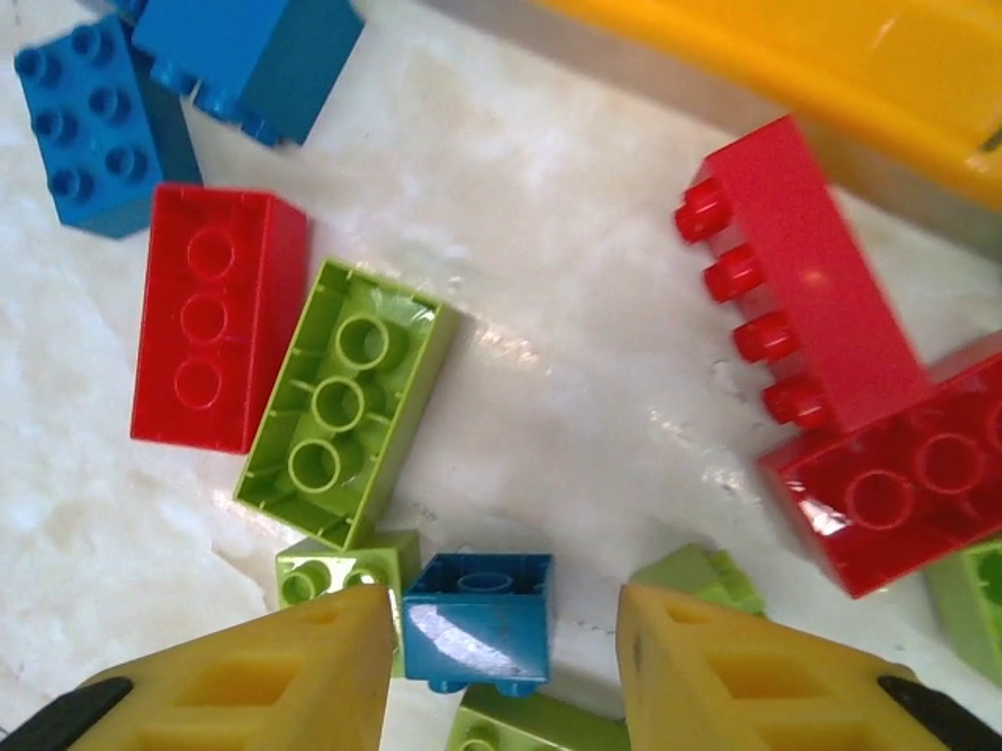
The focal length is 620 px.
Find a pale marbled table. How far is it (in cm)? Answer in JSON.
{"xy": [564, 329], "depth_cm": 16.0}
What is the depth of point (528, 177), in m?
0.161
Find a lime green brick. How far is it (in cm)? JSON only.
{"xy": [342, 399], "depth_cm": 15.6}
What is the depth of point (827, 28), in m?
0.115
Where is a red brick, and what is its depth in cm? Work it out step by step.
Location: (212, 313)
Edge pixels: (208, 450), (235, 190)
Size in pixels = √((235 − 208)² + (450 − 190)²) = 261 px
Real size ≈ 6.4 cm
Distance from the camera = focal length × real size / size in pixels = 620 × 6.4 / 261 = 15.2 cm
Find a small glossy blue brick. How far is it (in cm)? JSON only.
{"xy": [478, 618], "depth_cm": 13.1}
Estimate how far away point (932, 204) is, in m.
0.146
